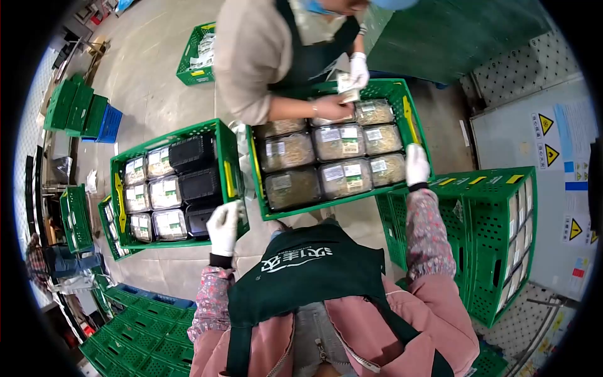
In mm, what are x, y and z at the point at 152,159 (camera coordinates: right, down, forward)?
(-649, -110, 605)

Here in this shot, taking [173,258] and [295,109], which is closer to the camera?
[295,109]

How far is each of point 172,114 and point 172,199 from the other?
4.126 feet

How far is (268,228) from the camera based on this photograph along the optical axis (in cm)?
136.8

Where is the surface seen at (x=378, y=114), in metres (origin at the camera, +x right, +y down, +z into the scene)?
(0.292, -0.301, 0.740)

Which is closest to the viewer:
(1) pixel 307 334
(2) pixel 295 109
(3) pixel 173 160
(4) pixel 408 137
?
(1) pixel 307 334

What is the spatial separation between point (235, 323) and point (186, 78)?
6.047ft

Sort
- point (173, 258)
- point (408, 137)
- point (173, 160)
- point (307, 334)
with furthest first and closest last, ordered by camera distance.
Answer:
point (173, 258)
point (408, 137)
point (173, 160)
point (307, 334)

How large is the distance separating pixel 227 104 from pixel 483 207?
2.825 feet

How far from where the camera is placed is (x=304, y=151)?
644 mm

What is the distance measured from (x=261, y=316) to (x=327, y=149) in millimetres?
544

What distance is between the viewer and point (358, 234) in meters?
1.462

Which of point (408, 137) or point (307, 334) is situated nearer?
point (307, 334)

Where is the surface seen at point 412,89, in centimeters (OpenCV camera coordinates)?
(99.8, -93.8, 149.7)

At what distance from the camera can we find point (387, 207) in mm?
1303

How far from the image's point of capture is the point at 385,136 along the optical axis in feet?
2.424

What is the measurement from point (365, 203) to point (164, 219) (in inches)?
51.18

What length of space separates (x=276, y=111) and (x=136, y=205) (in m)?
0.742

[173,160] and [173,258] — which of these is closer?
[173,160]

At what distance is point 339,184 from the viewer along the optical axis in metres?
0.648

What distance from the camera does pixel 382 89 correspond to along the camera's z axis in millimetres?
674

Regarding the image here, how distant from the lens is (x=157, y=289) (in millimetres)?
1285

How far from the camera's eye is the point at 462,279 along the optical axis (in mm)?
619
